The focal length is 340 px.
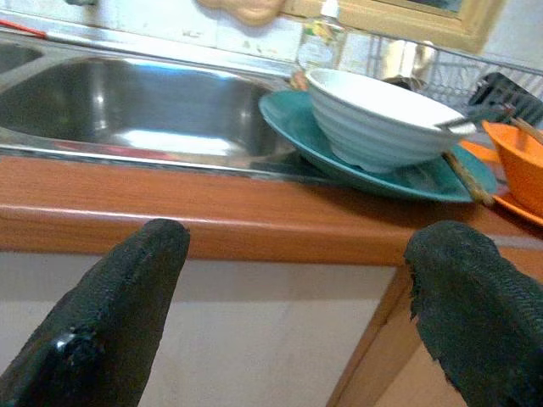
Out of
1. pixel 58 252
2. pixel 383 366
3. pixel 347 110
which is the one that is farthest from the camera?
pixel 383 366

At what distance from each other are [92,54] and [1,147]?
15.47 inches

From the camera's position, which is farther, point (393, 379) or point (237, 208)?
point (393, 379)

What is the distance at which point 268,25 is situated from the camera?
2.164 ft

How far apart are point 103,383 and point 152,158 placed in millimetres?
229

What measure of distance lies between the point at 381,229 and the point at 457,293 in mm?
178

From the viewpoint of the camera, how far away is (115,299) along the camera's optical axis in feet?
0.21

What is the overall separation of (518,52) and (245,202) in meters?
0.81

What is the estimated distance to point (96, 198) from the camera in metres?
0.22

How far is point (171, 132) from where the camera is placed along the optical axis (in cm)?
63.6

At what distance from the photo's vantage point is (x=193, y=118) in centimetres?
63.1

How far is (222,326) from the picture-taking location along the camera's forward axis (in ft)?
1.00

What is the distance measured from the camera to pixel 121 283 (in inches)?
2.62

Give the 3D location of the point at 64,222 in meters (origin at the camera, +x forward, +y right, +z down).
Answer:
(0.203, -0.123, 0.013)

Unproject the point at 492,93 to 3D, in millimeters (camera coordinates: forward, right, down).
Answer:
(538, 350, -170)

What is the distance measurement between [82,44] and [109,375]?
686 mm

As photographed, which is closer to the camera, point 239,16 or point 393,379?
point 393,379

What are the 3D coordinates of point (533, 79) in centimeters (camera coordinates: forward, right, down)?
(75.1, 57.8, -26.9)

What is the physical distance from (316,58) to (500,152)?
1.138 ft

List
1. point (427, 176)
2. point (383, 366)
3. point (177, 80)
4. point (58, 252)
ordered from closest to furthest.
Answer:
point (58, 252) → point (427, 176) → point (383, 366) → point (177, 80)

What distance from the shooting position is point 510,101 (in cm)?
54.1

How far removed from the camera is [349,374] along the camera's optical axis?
0.39 metres

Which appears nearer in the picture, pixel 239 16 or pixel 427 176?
pixel 427 176
